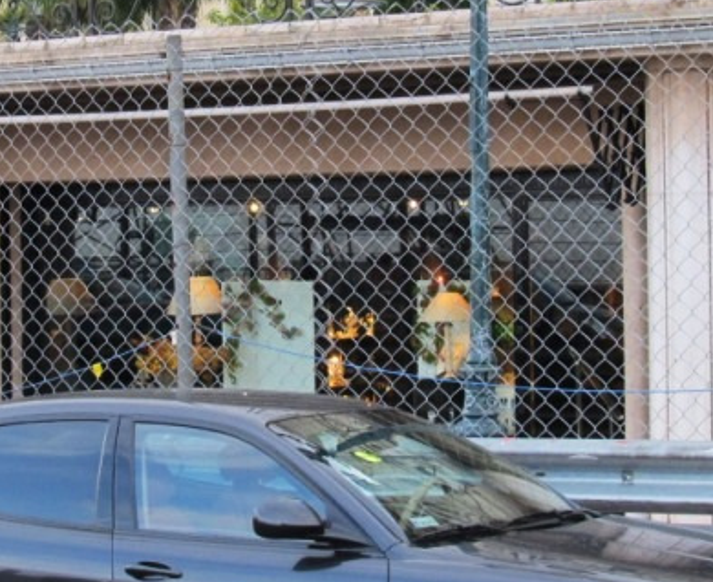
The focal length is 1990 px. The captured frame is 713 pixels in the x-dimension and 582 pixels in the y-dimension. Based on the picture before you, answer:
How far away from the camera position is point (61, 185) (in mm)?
12956

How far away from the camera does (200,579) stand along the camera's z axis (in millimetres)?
6458

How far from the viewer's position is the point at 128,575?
6.58 metres

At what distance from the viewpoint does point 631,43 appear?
9.76 m

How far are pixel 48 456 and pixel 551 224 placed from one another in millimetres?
5406

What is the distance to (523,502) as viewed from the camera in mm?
6915

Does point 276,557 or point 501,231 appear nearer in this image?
point 276,557

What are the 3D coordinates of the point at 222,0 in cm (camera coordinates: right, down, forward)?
(-260, -561, 3822)

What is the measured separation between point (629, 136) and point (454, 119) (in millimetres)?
1193

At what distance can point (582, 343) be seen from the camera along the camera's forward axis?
1169 centimetres

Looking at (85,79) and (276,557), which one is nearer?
(276,557)

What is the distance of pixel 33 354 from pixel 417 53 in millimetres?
4764

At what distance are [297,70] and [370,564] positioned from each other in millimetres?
4857

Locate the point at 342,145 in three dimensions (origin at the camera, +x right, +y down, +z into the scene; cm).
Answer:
(-8, -85, 1165)

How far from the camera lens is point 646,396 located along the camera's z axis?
429 inches

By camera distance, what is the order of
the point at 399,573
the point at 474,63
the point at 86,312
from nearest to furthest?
the point at 399,573
the point at 474,63
the point at 86,312

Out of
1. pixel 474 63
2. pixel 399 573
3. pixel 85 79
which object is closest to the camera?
pixel 399 573

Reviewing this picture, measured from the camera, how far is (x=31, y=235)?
1337cm

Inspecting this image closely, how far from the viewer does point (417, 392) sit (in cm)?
1232

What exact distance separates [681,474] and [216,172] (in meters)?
4.86

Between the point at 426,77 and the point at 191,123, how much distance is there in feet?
5.40

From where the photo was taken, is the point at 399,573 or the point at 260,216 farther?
the point at 260,216

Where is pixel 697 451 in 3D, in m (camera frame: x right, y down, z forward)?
(1.33, 0.62, 7.77)
